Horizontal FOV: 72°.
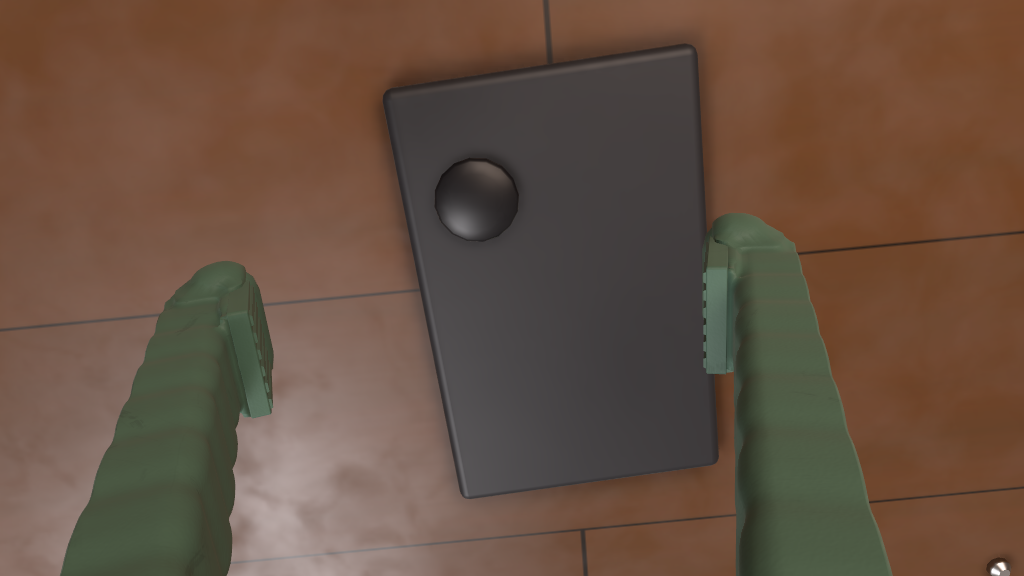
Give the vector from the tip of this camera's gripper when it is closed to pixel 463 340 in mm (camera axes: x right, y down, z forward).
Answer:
(-13, 22, 86)

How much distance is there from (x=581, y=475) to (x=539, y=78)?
188mm

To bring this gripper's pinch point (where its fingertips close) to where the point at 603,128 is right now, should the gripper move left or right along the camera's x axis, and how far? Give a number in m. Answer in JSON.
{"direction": "right", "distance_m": 0.047}

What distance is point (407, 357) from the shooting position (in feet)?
1.090

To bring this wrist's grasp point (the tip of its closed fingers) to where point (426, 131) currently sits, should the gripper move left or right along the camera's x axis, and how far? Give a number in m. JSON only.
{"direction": "left", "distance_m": 0.026}

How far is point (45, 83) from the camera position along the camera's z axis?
287 millimetres

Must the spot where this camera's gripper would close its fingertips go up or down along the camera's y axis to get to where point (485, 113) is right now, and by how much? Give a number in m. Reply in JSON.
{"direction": "up", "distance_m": 0.073}

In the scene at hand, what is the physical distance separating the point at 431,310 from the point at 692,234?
120 mm

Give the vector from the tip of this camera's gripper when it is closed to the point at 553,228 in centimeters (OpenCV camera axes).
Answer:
(2.7, -2.8, 7.0)

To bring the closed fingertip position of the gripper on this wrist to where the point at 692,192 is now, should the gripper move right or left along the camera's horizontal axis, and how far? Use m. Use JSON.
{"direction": "right", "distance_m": 0.086}

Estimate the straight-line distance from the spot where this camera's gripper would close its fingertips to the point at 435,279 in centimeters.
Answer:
8.0

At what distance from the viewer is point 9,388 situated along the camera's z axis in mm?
331

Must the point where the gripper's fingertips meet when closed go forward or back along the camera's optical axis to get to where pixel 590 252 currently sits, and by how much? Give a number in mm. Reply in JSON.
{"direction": "forward", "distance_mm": 74}

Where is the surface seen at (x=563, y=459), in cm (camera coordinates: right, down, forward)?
(2.5, 8.3, 34.2)

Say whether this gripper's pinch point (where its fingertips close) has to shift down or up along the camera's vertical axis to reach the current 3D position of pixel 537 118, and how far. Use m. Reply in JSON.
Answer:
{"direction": "up", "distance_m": 0.072}

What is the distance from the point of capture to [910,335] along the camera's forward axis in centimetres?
33.6

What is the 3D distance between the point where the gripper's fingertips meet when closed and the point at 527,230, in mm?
77

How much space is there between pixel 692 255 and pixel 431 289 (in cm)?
11.6

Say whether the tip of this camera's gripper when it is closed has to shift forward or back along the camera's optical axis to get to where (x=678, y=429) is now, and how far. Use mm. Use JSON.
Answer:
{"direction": "forward", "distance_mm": 104}

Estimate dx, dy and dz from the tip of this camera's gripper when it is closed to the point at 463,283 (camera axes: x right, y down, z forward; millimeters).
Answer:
(-12, -4, 77)
